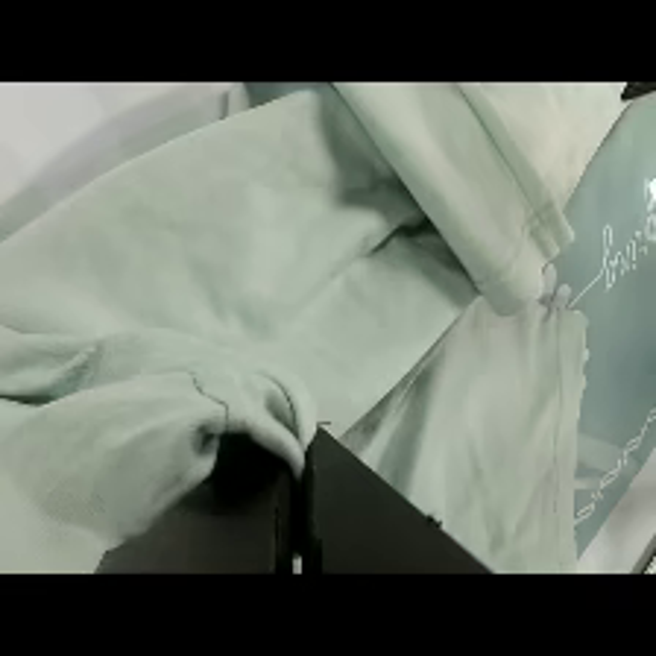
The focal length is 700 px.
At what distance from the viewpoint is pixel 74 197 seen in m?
0.271

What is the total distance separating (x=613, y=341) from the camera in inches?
18.82

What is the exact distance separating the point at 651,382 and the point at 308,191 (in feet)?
1.019

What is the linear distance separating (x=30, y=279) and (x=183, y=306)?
2.38 inches

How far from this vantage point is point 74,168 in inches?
10.78

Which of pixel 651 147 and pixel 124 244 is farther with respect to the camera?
pixel 651 147

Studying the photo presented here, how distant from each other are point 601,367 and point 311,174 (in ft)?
0.835

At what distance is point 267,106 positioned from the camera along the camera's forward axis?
0.324 metres

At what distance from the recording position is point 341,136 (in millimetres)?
347

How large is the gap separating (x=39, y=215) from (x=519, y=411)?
11.36 inches

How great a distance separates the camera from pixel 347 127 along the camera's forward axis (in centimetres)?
35.0

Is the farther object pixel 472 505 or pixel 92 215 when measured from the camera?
pixel 472 505

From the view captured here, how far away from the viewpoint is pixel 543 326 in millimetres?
437

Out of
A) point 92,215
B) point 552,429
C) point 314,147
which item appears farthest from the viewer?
point 552,429

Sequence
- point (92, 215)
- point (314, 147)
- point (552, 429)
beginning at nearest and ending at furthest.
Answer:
point (92, 215) → point (314, 147) → point (552, 429)

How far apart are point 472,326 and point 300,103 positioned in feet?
0.516

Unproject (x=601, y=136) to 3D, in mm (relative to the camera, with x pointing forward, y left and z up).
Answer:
(480, -202, 139)

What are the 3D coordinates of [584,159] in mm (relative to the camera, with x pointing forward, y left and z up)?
(463, -184, 119)

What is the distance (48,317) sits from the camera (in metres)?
0.258

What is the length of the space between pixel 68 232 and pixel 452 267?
20.9cm

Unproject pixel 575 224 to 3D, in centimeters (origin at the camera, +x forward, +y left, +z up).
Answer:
(46.2, -17.7, 7.6)

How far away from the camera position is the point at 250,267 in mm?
309
